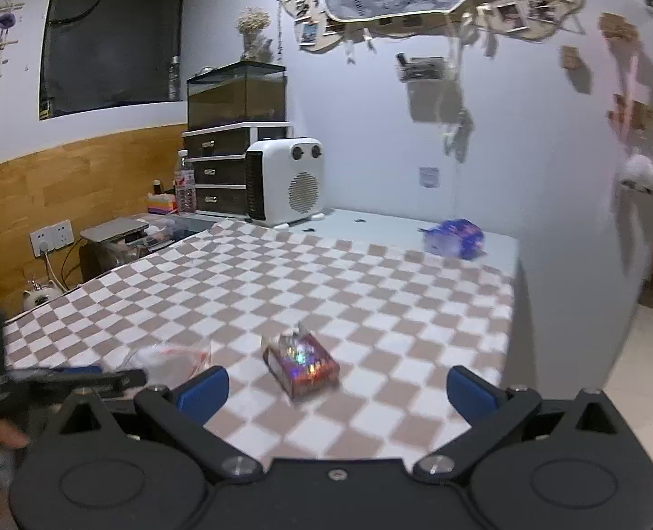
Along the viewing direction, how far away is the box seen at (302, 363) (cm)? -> 32.4
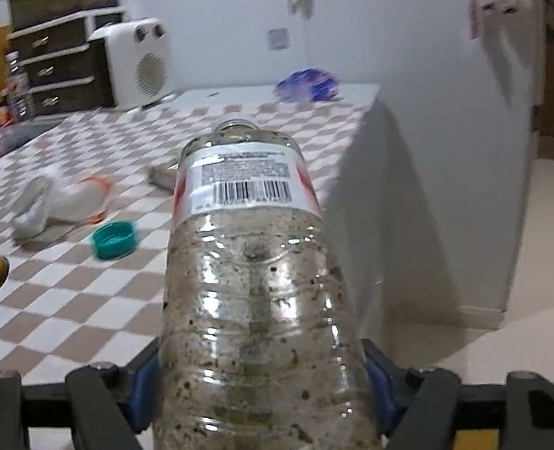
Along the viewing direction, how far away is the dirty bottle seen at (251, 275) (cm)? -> 12.1
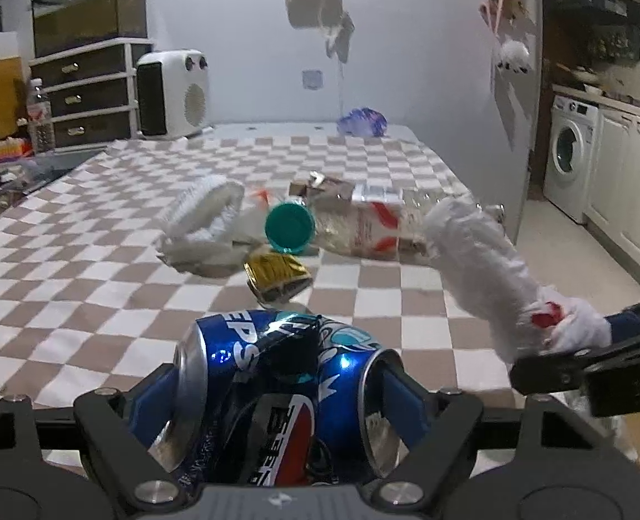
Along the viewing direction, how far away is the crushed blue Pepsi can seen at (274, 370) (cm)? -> 12.2
